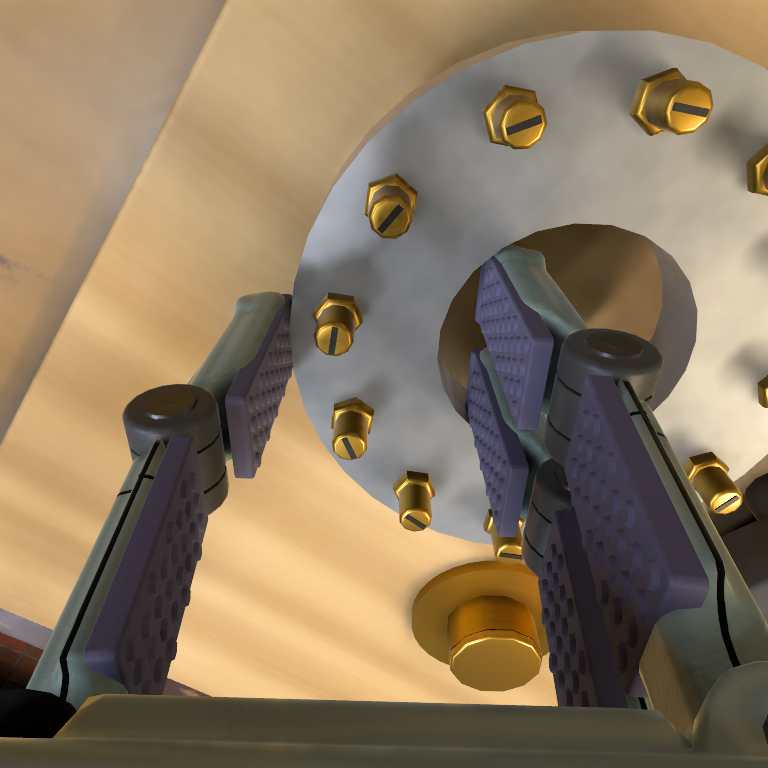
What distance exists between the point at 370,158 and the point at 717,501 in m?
0.115

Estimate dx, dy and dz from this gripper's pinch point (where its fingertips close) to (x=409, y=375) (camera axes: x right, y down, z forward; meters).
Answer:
(0.006, 0.002, 0.012)

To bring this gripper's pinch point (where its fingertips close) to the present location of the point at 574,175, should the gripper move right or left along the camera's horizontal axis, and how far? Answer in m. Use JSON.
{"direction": "right", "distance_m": 0.039}

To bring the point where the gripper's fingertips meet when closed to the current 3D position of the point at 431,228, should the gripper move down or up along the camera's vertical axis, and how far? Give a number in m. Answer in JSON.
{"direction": "up", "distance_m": 0.029}

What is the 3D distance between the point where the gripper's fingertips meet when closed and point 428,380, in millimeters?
17

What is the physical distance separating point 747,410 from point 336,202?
0.113m

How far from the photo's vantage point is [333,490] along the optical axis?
0.237m

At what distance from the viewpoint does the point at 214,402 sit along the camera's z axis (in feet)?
0.321

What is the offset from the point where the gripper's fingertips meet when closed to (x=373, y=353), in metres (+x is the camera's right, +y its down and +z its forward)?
(-0.002, -0.003, 0.009)

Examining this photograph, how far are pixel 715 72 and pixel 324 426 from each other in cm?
11.1

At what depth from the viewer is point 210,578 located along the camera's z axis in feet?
0.873

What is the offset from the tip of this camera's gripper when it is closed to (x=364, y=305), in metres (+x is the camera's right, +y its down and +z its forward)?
(-0.004, -0.014, 0.003)

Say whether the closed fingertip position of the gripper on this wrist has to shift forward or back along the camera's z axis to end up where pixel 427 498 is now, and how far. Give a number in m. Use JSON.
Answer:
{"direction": "forward", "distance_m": 0.021}

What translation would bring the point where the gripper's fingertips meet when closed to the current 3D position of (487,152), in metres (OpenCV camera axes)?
(0.021, -0.042, -0.014)

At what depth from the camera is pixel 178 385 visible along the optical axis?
101 millimetres

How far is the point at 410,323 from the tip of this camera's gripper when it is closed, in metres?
0.013

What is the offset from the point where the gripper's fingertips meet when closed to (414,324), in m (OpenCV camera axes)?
(0.007, -0.010, 0.005)

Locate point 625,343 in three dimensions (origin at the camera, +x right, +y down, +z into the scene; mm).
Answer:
(37, -6, 90)

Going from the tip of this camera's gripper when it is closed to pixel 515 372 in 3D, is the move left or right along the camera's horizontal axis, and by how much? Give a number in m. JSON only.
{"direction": "right", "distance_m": 0.023}

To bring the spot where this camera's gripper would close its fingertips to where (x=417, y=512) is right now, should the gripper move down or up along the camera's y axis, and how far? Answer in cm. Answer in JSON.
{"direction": "down", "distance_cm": 3.6}
